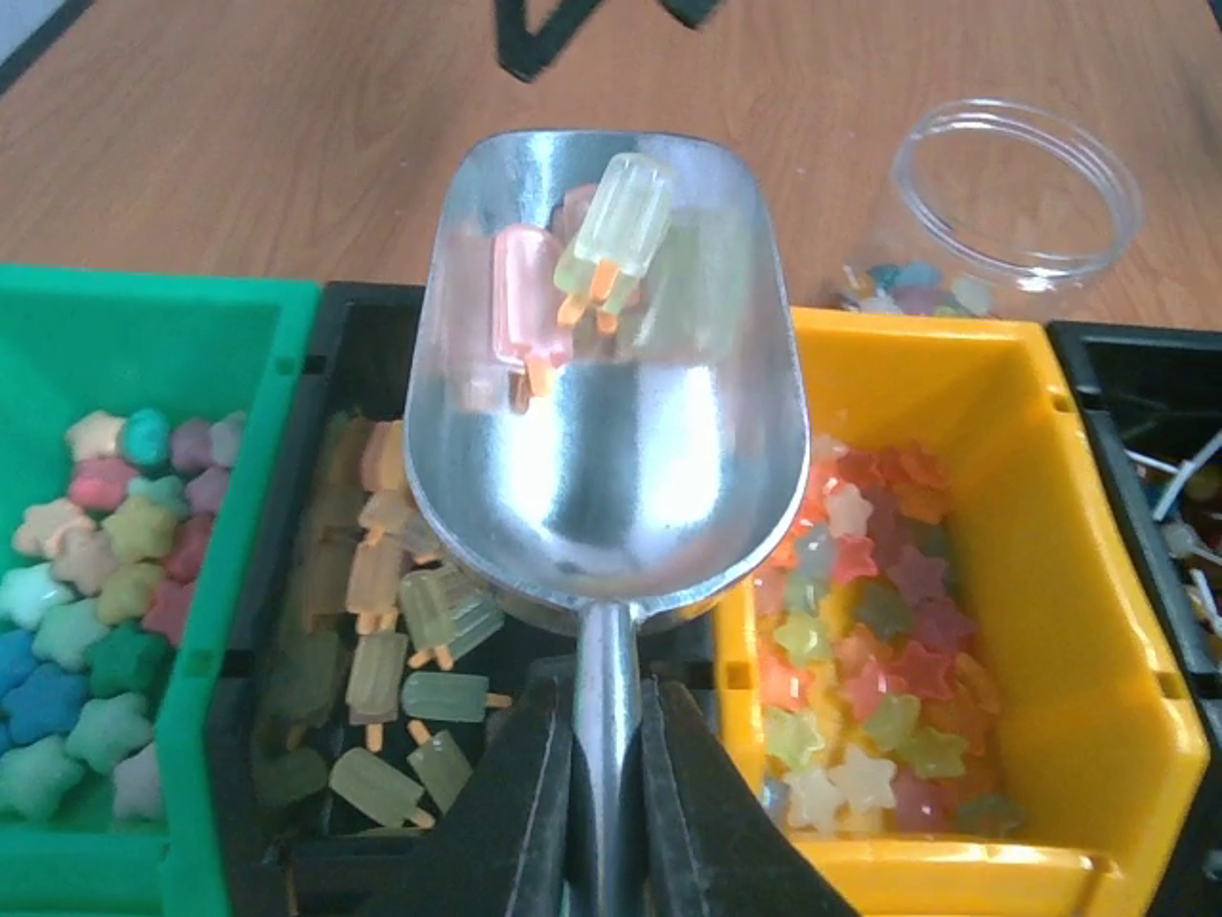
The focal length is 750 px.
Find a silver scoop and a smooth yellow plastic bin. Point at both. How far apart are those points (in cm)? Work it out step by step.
Silver scoop: pixel (617, 505), depth ≈ 12.0 cm
Smooth yellow plastic bin: pixel (1100, 740), depth ≈ 20.4 cm
Difference in the image plane ≈ 15.2 cm
Depth difference = 20.4 - 12.0 = 8.4 cm
Straight-line distance = sqrt(difference in the image plane^2 + depth difference^2) = sqrt(15.2^2 + 8.4^2) = 17.4 cm
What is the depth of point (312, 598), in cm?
21.4
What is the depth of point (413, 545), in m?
0.264
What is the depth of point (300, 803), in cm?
21.1
